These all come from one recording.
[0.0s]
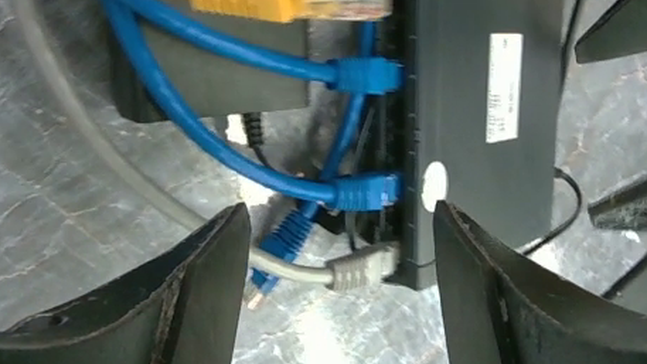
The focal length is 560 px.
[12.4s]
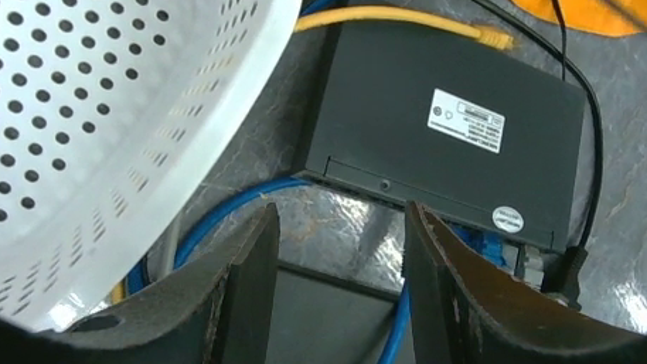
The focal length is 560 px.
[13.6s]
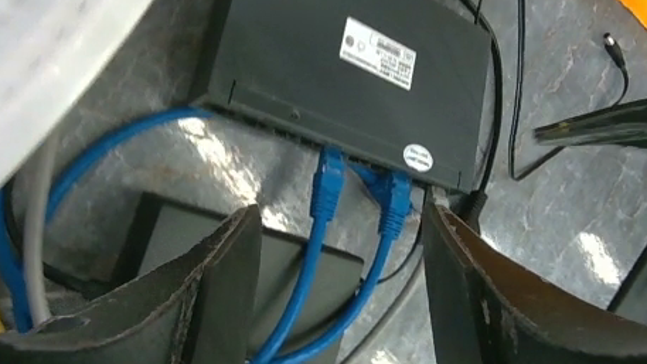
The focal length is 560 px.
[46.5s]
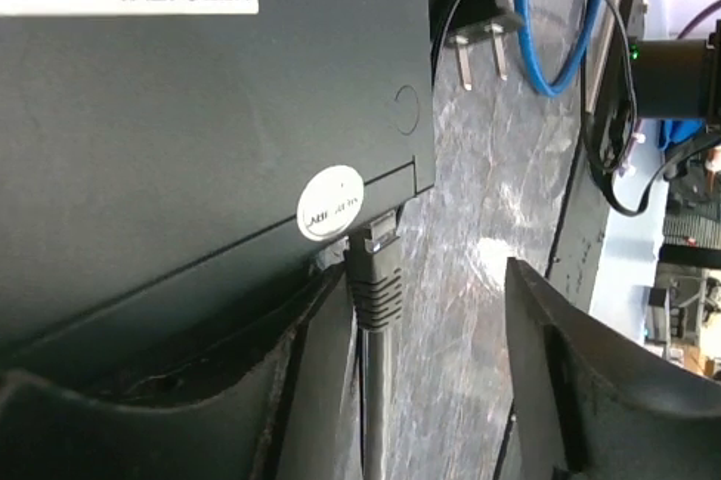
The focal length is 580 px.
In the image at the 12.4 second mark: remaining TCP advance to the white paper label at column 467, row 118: 12.1 centimetres
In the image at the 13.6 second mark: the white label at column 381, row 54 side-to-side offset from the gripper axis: right by 2.0 centimetres
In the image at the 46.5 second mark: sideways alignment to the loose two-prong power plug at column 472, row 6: right by 1.4 centimetres
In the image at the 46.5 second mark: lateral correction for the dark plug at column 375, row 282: left
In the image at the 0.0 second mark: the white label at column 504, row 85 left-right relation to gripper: right
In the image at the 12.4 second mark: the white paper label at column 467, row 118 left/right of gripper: right
